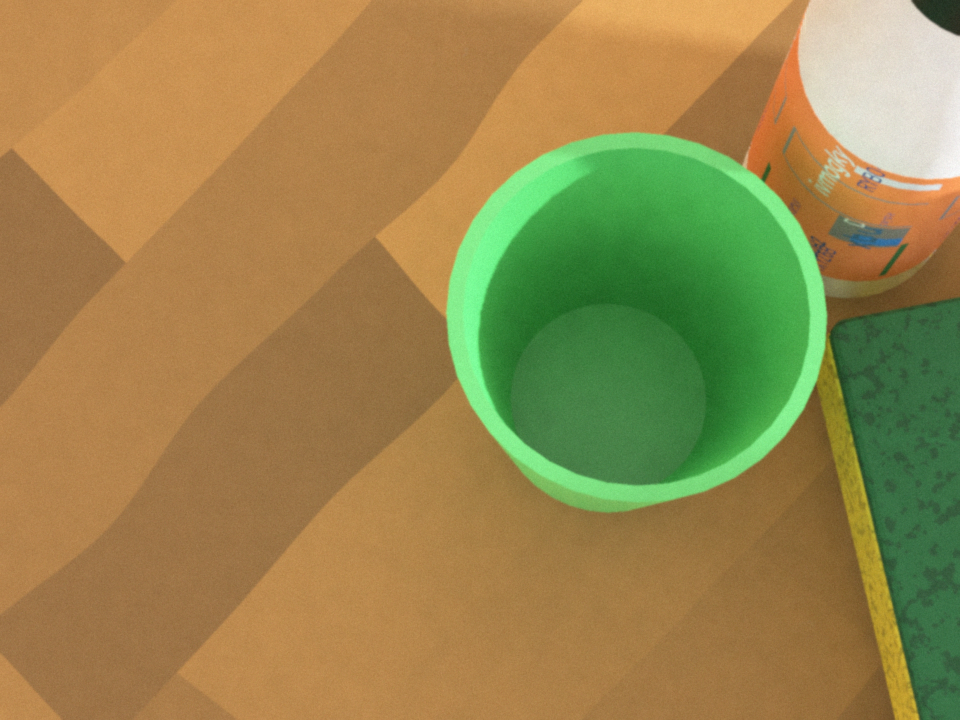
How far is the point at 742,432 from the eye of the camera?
42.3 centimetres

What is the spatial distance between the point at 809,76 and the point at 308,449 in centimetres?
14.5

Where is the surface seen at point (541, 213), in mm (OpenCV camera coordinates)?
(12, -28, 421)

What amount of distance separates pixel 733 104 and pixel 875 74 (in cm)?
12.1

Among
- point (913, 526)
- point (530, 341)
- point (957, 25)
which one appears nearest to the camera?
point (957, 25)

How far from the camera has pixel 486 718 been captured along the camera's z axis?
1.526ft

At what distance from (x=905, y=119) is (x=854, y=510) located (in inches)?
4.47

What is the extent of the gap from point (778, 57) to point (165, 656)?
0.191m

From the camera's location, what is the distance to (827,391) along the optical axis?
469 mm

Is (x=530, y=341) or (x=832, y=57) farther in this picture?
(x=530, y=341)

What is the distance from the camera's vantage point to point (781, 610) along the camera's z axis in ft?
1.544

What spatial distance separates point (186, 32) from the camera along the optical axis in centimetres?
49.7

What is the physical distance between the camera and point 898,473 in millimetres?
447

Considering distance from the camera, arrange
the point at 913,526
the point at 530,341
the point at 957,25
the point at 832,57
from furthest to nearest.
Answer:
the point at 530,341 > the point at 913,526 > the point at 832,57 > the point at 957,25

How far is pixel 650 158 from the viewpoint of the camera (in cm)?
41.0

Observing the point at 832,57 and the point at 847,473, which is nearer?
the point at 832,57

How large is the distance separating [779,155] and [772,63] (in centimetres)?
6.7

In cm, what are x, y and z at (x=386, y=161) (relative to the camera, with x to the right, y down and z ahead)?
(-2.1, -4.4, 49.1)

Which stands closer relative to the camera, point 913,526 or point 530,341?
point 913,526

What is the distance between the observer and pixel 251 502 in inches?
18.68

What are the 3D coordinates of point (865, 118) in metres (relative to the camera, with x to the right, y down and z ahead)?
(0.067, -0.042, 0.383)

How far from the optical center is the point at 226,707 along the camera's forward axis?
0.465 metres

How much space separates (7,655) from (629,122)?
179 mm
